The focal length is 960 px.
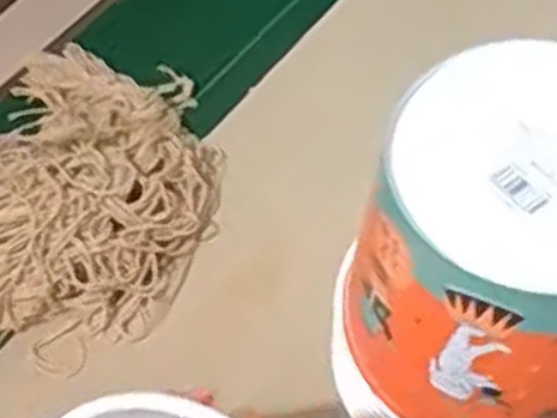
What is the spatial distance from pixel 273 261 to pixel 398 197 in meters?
0.209

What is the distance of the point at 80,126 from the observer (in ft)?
1.920

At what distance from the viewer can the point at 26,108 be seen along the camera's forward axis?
2.136 ft

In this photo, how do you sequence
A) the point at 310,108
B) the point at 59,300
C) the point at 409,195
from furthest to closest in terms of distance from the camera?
the point at 310,108 → the point at 59,300 → the point at 409,195

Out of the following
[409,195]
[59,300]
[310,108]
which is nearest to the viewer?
[409,195]

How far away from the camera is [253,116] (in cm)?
65.0

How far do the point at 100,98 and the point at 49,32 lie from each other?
3.17 inches

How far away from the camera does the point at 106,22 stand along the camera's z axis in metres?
0.696

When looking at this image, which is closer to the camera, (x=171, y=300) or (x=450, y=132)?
(x=450, y=132)

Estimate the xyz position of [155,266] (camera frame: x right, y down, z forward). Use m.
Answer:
(-0.073, 0.034, 0.566)

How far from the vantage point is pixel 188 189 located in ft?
1.933

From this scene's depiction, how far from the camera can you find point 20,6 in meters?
0.709

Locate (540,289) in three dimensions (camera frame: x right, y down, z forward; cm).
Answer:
(10.0, 3.1, 36.3)

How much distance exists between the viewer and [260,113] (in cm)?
65.1

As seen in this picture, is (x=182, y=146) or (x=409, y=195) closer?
(x=409, y=195)

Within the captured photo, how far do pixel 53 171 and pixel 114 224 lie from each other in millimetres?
49

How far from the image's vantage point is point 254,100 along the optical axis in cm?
65.7

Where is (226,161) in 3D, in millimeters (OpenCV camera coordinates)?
(-33, -31, 624)

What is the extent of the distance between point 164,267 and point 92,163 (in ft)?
0.244

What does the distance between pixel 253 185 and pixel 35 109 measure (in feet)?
0.518

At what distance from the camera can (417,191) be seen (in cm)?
39.4

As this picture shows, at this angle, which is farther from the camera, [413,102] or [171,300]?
[171,300]

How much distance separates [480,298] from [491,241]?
0.078ft
